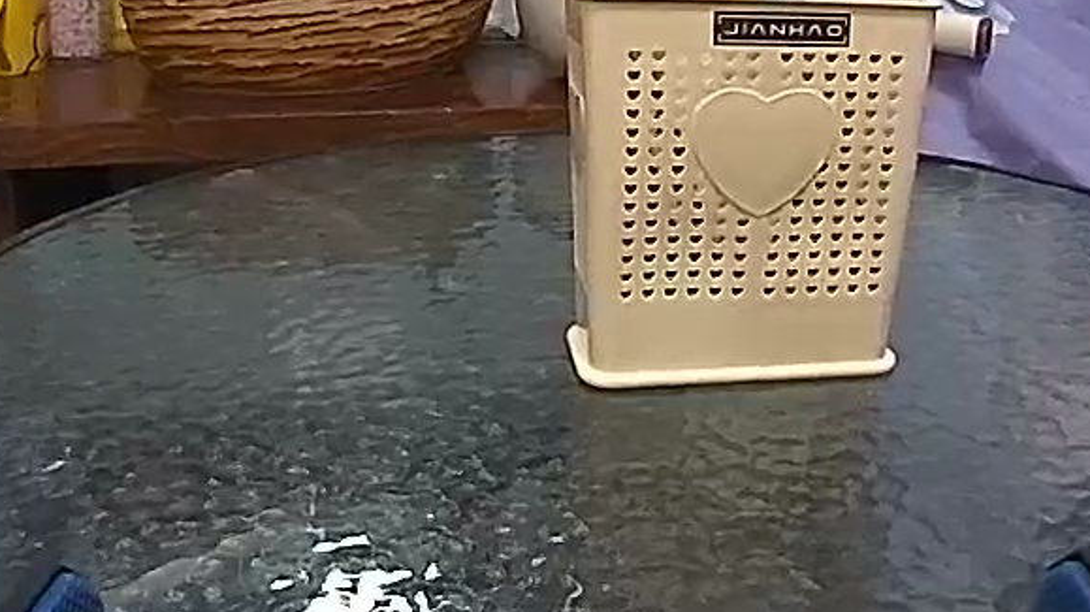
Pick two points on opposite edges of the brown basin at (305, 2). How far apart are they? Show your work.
Real size ≈ 35.1 cm
Opposite edges: (121, 11), (488, 11)
Size in pixels = 488 - 121 = 367 px
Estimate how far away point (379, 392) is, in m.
0.457
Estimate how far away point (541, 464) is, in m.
0.402
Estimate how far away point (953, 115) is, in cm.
102.1
